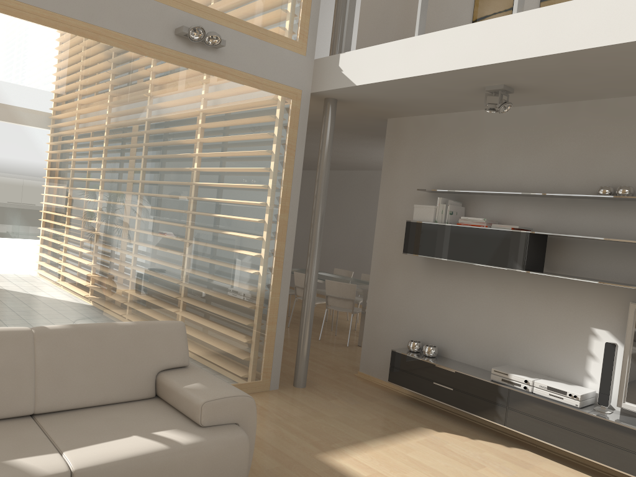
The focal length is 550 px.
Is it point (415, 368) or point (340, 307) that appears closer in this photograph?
point (415, 368)

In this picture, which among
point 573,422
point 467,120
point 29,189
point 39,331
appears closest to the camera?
point 39,331

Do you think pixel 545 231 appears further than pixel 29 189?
Yes

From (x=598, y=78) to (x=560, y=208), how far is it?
1.06m

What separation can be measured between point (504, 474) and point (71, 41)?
4.07 meters

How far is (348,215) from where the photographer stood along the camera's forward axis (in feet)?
37.6

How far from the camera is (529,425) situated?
160 inches

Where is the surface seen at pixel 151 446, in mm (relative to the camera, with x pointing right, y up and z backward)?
(-783, -979, -2596)

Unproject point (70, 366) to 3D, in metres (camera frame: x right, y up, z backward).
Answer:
(-1.31, -0.68, -2.92)

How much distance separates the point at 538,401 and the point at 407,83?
258cm

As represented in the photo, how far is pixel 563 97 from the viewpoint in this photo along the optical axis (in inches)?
165

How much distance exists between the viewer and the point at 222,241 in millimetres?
4491

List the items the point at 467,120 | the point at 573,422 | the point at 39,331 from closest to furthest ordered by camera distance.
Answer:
the point at 39,331 → the point at 573,422 → the point at 467,120

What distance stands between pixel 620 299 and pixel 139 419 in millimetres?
3309

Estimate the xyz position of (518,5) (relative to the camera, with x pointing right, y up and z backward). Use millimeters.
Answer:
(1282, 1488, -3525)

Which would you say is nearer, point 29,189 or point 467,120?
point 29,189

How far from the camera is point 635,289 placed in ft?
12.7

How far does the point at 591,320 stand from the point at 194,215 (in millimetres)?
3100

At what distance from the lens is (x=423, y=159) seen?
533cm

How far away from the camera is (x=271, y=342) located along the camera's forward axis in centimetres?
492

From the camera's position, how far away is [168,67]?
13.3 feet

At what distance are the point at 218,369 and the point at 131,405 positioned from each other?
1.54 metres

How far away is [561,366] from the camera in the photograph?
4.21 m
